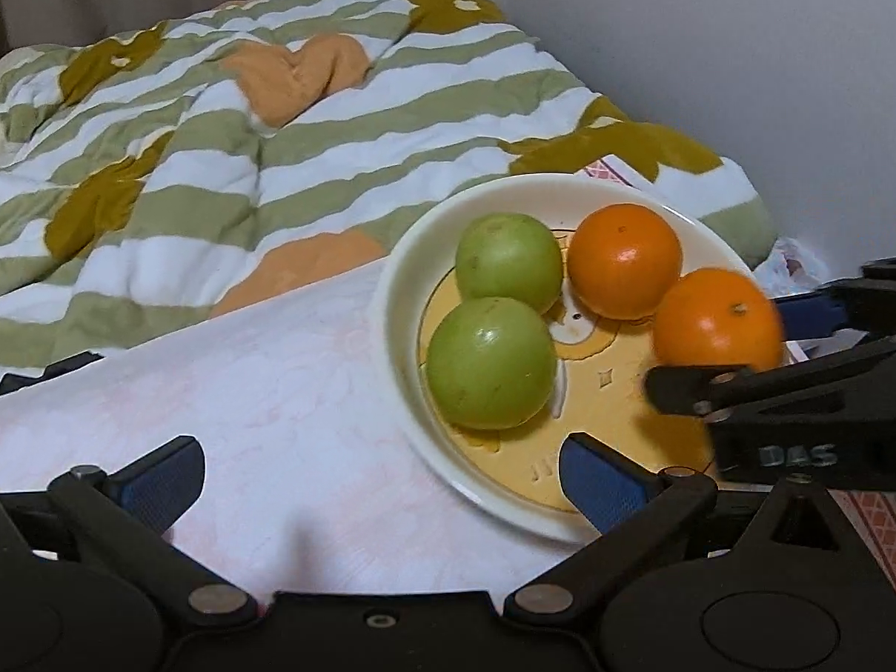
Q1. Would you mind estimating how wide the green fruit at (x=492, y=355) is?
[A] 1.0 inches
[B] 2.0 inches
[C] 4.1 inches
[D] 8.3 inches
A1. B

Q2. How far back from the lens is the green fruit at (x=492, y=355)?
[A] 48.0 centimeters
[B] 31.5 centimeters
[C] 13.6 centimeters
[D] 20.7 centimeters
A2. D

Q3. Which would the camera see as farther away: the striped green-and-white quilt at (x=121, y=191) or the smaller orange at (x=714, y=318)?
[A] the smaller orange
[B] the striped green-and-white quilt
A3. B

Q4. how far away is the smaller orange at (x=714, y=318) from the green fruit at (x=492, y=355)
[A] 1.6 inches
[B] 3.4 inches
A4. B

